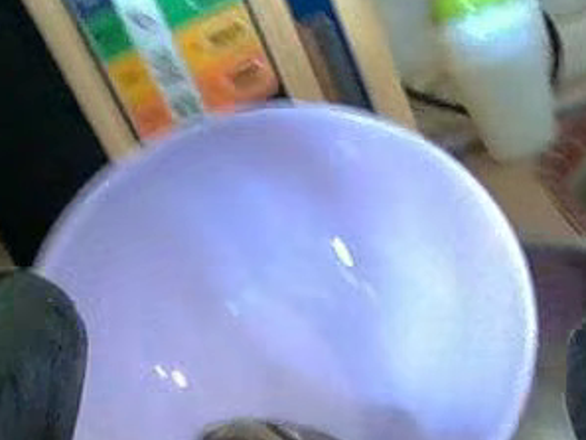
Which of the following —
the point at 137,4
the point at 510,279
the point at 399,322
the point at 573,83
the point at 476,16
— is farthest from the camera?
the point at 573,83

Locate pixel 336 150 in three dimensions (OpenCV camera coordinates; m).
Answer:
(0.013, -0.021, 0.256)

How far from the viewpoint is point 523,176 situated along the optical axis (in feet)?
1.342

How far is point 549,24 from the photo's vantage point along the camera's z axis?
47.5 cm

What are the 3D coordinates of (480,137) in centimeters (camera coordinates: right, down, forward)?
(10.4, -4.5, 45.2)

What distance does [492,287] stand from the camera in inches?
8.93

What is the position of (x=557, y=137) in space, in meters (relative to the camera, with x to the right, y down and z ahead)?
(0.140, -0.043, 0.431)

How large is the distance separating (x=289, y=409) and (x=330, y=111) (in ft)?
0.322

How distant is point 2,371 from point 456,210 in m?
0.182

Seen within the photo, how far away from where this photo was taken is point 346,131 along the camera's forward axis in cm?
25.1

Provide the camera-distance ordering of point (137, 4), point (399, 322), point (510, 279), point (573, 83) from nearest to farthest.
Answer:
point (510, 279)
point (399, 322)
point (137, 4)
point (573, 83)

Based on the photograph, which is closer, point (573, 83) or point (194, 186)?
point (194, 186)

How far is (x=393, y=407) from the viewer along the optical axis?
240 millimetres

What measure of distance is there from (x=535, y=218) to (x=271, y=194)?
152 mm

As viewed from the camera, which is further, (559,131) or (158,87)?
(559,131)

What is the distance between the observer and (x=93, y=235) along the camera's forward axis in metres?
0.248

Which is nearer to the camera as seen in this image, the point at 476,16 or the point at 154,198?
the point at 154,198

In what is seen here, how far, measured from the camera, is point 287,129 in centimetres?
25.7

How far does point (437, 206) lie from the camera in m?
0.244

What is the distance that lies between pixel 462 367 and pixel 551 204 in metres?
0.169

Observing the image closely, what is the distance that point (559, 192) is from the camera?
383 mm

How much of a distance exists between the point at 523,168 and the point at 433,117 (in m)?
0.098

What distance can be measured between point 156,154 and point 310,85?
115 millimetres
